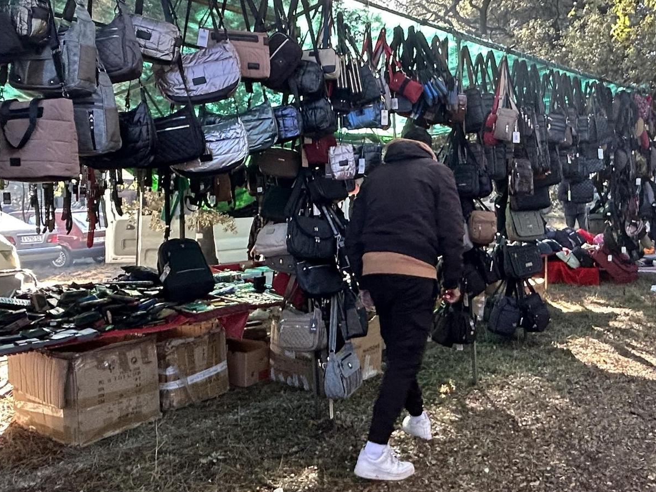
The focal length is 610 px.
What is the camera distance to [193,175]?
4151mm

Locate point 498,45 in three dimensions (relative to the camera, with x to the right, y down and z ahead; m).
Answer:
(1.69, -1.97, 5.78)

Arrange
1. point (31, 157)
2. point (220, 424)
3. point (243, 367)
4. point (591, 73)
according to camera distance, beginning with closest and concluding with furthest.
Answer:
1. point (31, 157)
2. point (220, 424)
3. point (243, 367)
4. point (591, 73)

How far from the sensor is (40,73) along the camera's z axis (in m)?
3.08

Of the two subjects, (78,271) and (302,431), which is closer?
(302,431)

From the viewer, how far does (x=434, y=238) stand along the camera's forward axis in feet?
11.2

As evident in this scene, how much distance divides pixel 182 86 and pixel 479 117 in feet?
8.51

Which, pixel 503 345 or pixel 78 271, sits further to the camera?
pixel 78 271

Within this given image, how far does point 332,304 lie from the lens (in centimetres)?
420

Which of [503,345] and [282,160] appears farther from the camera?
[503,345]

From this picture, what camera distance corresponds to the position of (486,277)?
16.7 ft

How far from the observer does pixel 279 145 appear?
14.5ft

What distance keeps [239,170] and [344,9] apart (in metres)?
1.67

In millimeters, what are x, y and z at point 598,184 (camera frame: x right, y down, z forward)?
(3686, -836, 7923)

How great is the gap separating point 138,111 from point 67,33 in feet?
1.70

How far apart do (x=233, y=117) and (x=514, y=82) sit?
3.50 m

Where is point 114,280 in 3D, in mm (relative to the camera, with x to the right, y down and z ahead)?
(-2103, 337, 6291)

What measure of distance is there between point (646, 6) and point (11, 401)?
402 inches

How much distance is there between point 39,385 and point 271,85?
2.59 meters

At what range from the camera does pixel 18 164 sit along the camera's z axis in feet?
9.65

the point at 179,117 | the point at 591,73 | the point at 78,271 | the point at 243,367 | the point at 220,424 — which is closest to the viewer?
the point at 179,117

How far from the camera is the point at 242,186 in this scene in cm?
585

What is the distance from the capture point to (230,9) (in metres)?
4.60
